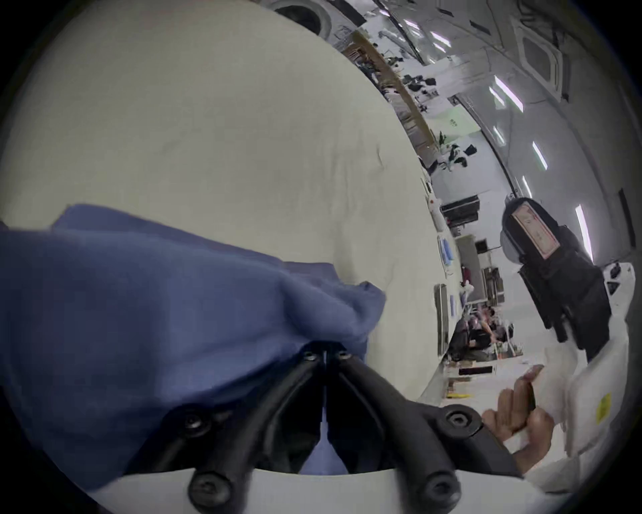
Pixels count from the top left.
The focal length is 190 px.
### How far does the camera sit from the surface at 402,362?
20.6 cm

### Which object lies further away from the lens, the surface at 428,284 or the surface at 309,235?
The surface at 428,284

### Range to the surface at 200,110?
7.9 cm

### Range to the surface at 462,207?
440.7 cm

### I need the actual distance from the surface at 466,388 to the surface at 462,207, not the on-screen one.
466.4 cm

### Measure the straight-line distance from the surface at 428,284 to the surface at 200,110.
41.9 cm

